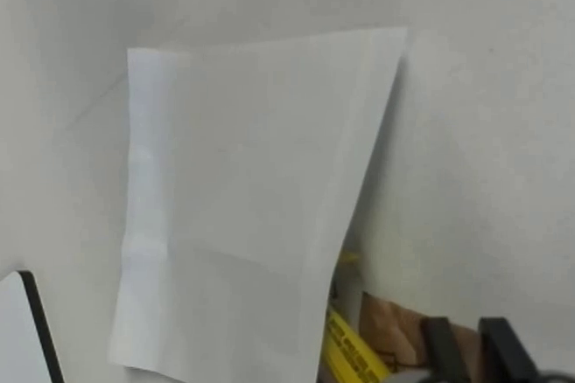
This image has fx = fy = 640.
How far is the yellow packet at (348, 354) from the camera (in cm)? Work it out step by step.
Physical span: about 1.3 cm
Endpoints: (331, 371), (364, 341)
Span in the image = sqrt((364 - 331)^2 + (371 - 341)^2) = 45 px
Distance = focal length * physical span / span in the image = 640 * 1.3 / 45 = 18.5 cm
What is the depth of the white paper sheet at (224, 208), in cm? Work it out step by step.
Physical span: about 12.6 cm
Endpoints: (178, 379), (270, 42)
Span in the image = sqrt((270 - 178)^2 + (379 - 42)^2) = 349 px
Distance = focal length * physical span / span in the image = 640 * 12.6 / 349 = 23.1 cm
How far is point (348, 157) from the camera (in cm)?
19.6
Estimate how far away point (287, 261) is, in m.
0.210
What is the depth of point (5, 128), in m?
0.305
